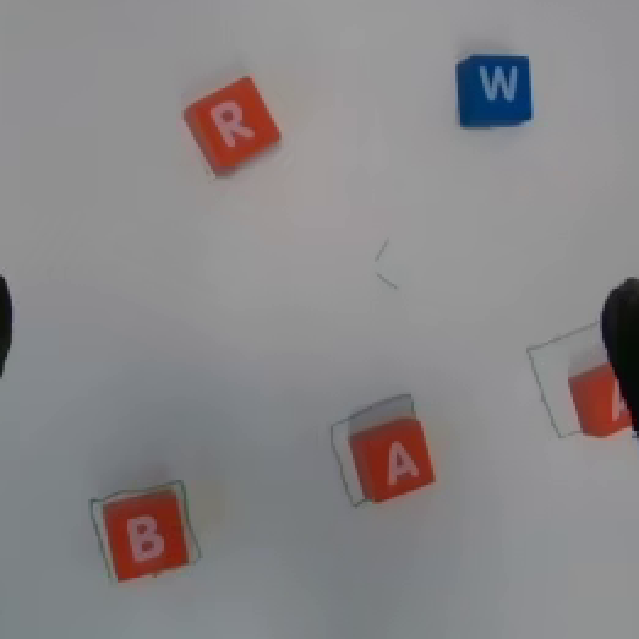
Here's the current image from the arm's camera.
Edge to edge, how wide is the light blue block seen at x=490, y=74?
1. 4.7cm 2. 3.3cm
2. 3.3cm
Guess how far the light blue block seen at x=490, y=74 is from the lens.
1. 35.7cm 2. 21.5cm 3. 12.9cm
1. 35.7cm
